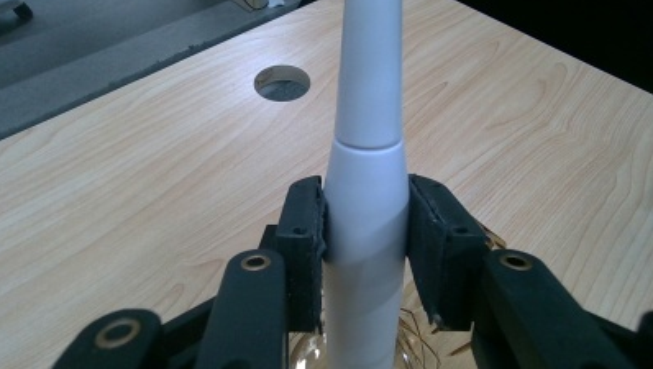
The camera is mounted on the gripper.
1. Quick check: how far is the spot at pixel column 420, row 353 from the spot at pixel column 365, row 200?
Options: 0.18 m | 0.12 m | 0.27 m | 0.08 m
0.12 m
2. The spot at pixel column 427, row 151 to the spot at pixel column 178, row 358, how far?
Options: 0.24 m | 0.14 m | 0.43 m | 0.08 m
0.24 m
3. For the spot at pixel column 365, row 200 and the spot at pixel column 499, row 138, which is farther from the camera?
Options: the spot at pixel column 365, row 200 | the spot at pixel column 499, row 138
the spot at pixel column 499, row 138
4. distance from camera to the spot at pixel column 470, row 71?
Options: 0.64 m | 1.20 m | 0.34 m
0.34 m
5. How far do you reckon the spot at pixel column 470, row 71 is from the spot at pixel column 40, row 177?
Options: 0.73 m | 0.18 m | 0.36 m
0.36 m
